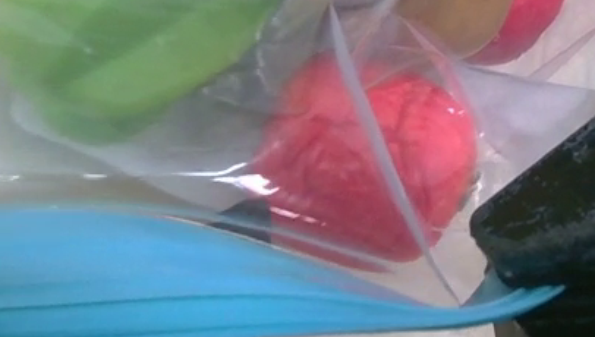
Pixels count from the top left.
the surface at [43, 103] camera distance:
19.2 cm
viewer distance to the surface at [446, 40]:
24.5 cm
camera range to the surface at [69, 100]:
19.4 cm
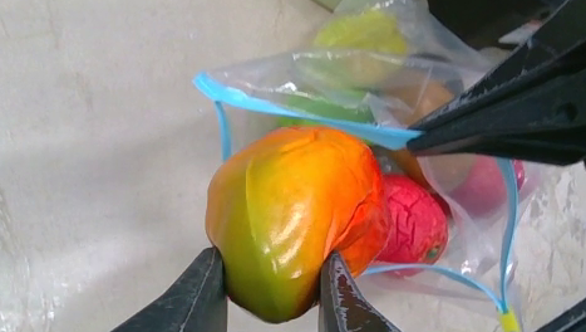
the surface at [226, 213] camera distance:
13.6 cm
viewer distance to the surface at [402, 179]:
35.7 cm
camera range to the surface at [550, 79]:
21.2 cm
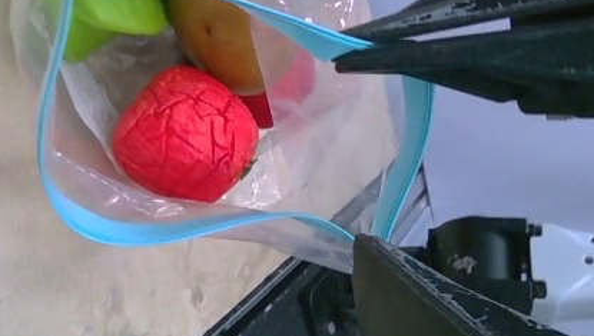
the surface at [588, 183] camera distance:
76.3 cm
viewer distance to the surface at [171, 258]:
35.1 cm
camera range to the surface at [544, 250]:
48.3 cm
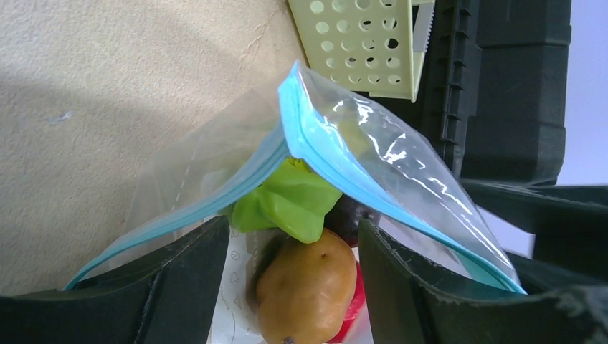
the surface at [150, 107] camera distance:
12.6 cm
viewer distance to the surface at [15, 64]:
8.6 cm
camera range to the surface at [158, 176]:
13.3 cm
